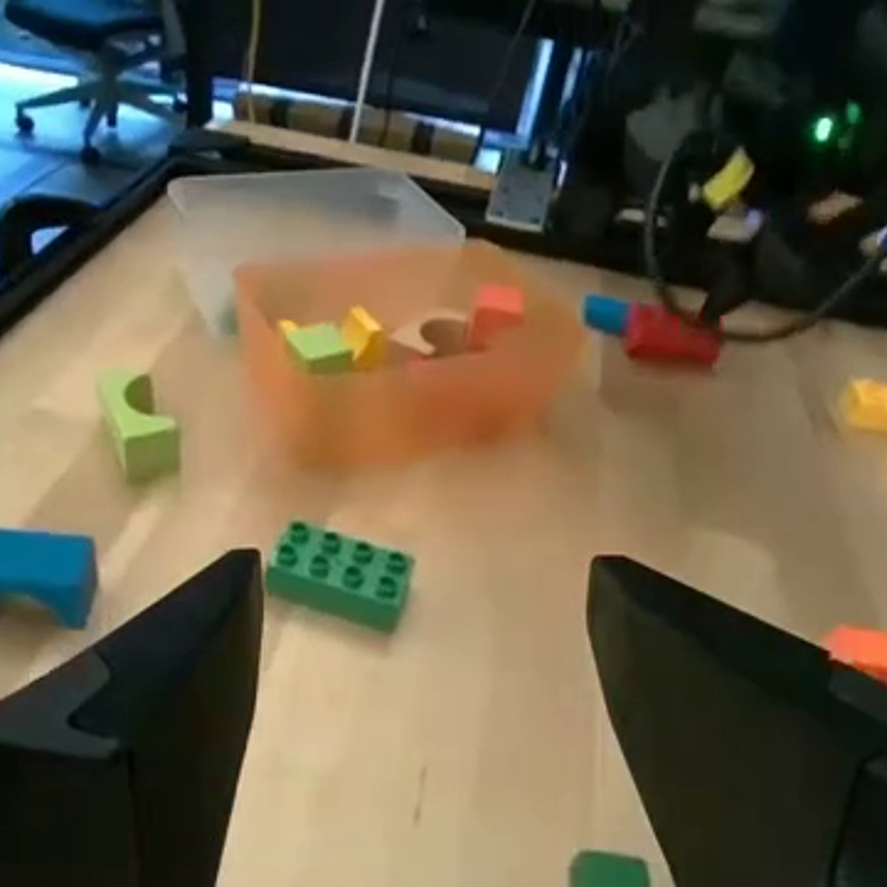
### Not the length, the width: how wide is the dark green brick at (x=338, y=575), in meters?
approx. 0.037 m

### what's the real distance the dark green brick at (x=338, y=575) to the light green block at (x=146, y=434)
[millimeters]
approx. 128 mm

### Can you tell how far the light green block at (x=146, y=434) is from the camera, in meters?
approx. 0.415 m

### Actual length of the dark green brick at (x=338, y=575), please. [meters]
approx. 0.063 m

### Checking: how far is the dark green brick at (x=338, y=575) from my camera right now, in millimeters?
approx. 366 mm

